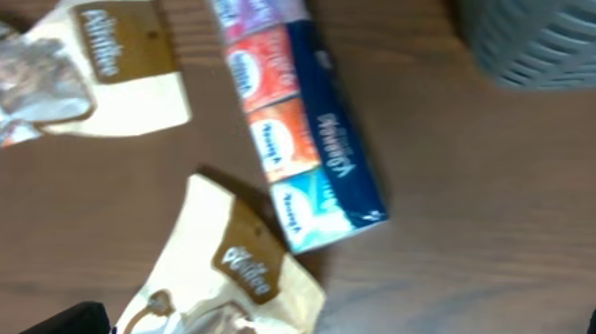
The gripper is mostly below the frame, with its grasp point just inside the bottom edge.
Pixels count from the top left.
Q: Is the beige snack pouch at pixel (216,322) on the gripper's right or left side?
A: left
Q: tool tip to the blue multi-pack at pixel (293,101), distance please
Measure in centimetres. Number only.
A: 23.7
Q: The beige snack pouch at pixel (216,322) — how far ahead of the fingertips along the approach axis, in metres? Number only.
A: 0.185
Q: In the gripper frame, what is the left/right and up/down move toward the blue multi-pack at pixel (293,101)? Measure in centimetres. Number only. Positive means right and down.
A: -2.0, 2.3
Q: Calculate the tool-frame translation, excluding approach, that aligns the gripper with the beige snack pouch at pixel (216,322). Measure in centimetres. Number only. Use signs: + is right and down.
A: -8.1, 18.2
